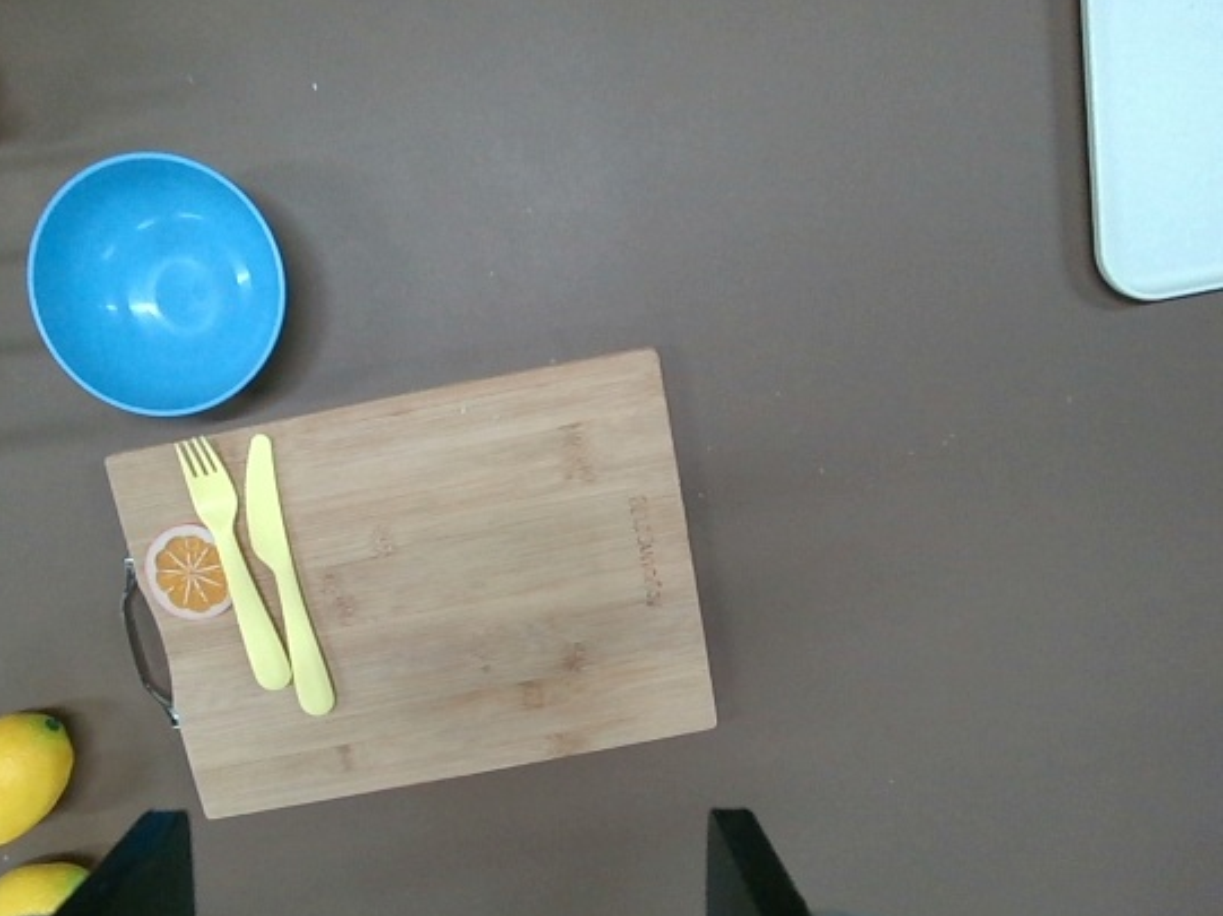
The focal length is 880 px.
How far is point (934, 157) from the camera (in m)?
0.498
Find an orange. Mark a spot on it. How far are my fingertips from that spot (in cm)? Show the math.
Where the fingertips would meet: at (451, 829), depth ≈ 16.4 cm
Orange: at (186, 580), depth ≈ 52.1 cm
Ahead = object depth - fingertip depth = 52.1 - 16.4 = 35.7 cm
Right of the fingertips ≈ -18.1 cm
Down from the fingertips ≈ -1.3 cm
Straight-line distance = √(ahead² + right² + down²) = √(35.7² + (-18.1)² + (-1.3)²) = 40.0 cm
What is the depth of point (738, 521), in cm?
53.3
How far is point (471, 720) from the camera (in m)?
0.542
